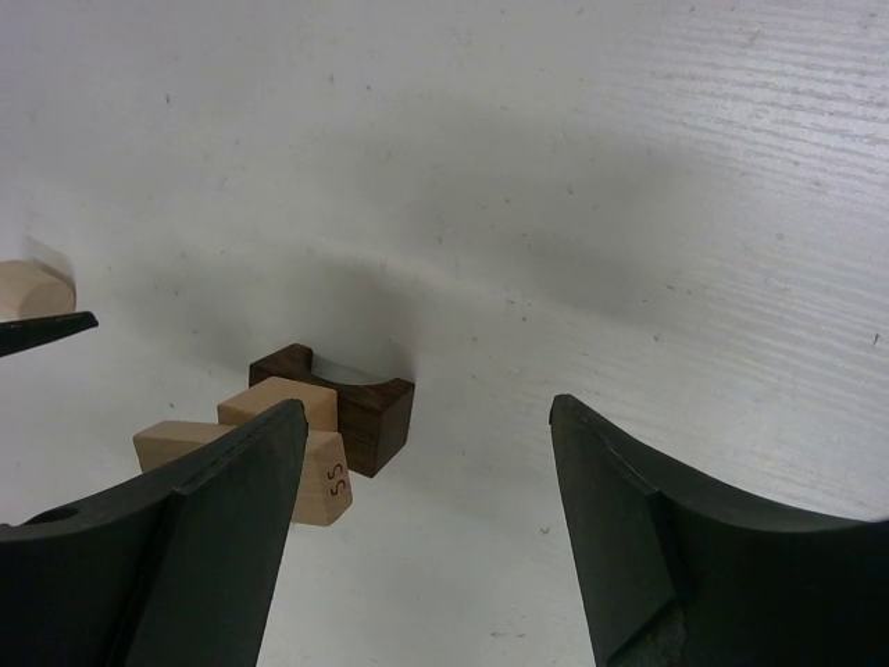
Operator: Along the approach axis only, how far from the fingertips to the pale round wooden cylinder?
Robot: 107 mm
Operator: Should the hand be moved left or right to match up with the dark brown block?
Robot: Left
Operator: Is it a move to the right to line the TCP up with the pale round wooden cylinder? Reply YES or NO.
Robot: NO
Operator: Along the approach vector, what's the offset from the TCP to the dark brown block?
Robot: 26 mm
